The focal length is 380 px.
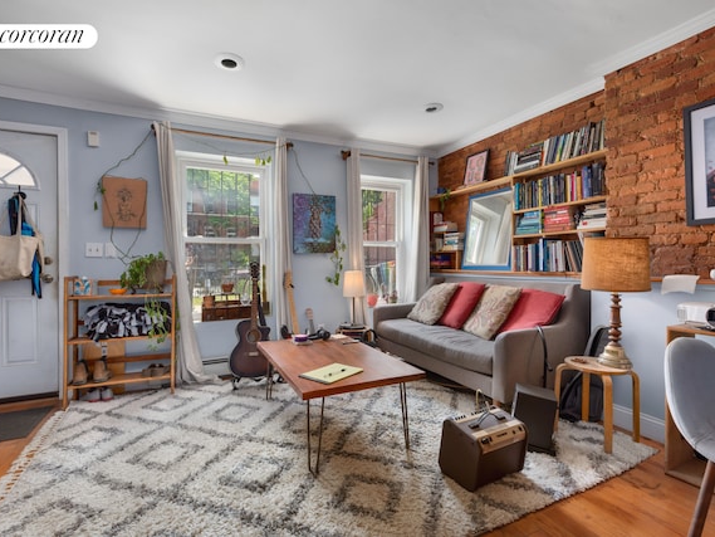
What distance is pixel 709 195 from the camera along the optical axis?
205 centimetres

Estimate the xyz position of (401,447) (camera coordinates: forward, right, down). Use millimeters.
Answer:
(2065, 241, 972)

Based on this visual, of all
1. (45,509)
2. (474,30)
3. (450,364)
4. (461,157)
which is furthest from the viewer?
(461,157)

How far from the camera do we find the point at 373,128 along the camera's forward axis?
3785 mm

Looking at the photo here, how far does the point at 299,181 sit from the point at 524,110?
219 cm

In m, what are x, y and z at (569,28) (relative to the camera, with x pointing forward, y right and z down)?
(2.15, 1.21, -1.37)

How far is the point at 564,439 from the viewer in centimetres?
213

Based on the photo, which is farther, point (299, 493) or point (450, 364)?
point (450, 364)

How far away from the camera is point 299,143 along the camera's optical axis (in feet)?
12.7

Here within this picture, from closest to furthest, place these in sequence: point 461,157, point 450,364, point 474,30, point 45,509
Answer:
point 45,509
point 474,30
point 450,364
point 461,157

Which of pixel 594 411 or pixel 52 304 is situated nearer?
pixel 594 411

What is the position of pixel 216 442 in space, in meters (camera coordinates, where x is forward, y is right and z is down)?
(2.16, -0.79, 0.98)

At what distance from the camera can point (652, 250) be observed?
7.57 ft

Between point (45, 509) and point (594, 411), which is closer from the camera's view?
point (45, 509)

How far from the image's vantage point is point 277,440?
2156 millimetres

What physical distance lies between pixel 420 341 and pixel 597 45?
91.4 inches

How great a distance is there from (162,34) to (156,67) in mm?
428

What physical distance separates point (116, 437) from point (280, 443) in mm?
991

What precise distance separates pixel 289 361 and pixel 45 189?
2473 mm

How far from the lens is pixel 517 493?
1651mm

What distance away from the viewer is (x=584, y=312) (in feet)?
8.96

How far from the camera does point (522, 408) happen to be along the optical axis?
204 cm

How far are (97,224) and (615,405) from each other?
13.3 ft
